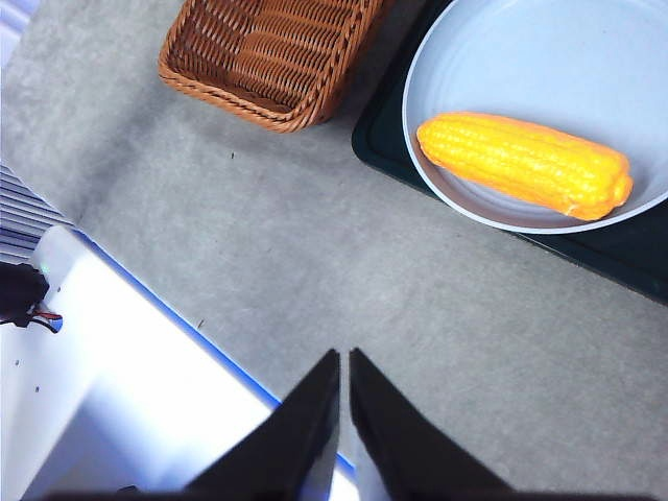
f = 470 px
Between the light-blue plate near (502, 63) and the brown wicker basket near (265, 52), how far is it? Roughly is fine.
About 212 millimeters

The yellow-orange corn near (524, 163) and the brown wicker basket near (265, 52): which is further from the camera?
The brown wicker basket

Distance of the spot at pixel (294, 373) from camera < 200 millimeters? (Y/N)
N

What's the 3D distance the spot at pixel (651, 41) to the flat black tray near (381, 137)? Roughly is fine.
About 186 millimeters

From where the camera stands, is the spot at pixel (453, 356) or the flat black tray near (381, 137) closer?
The spot at pixel (453, 356)

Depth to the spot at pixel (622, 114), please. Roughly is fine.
About 296 millimeters

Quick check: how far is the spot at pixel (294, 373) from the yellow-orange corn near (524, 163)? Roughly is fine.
About 221 millimeters

